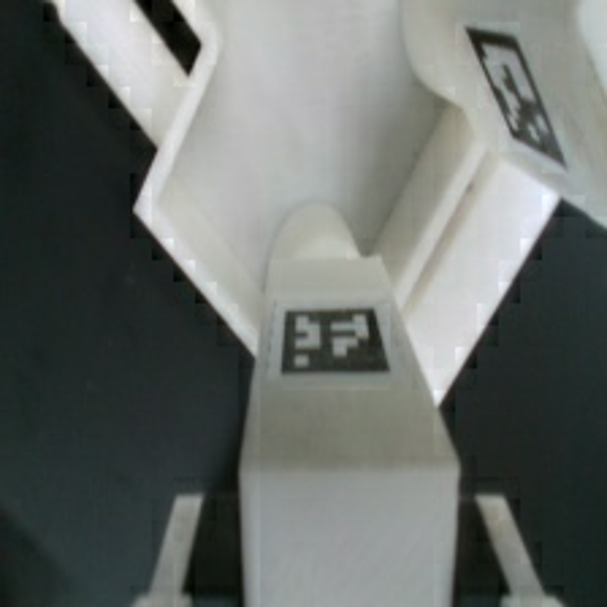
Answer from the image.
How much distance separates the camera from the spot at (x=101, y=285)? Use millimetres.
148 mm
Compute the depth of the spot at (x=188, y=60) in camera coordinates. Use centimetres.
13.6 cm
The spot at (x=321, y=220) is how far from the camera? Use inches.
5.8 in
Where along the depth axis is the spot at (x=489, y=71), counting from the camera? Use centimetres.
9.5 cm
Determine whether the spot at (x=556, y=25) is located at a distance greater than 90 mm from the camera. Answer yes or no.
no
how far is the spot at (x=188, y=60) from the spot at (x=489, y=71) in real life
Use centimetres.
8.9 cm
